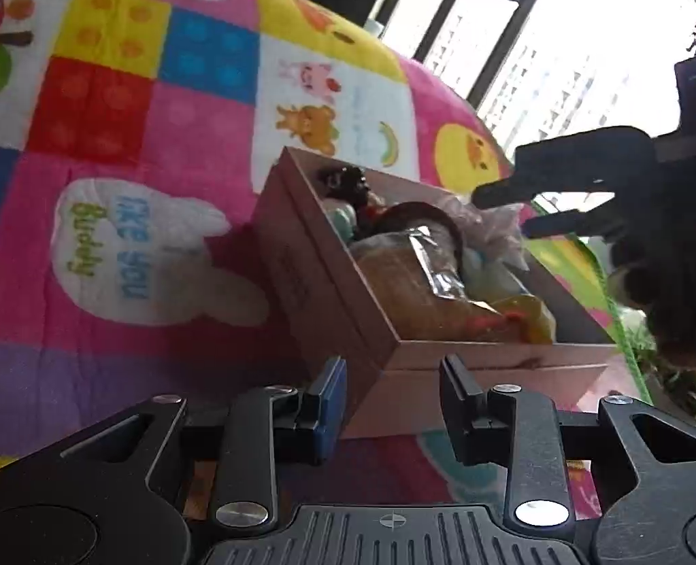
Checking: how far is the surface at (635, 433) from my camera right now (cm)?
Answer: 7.6 centimeters
Between the surface at (433, 473) and the surface at (65, 91), how much farther out is the latter (cm)?
Answer: 9.3 centimeters
Is the surface at (284, 560) or is the surface at (283, 427) the farther one from the camera?
Answer: The surface at (283, 427)
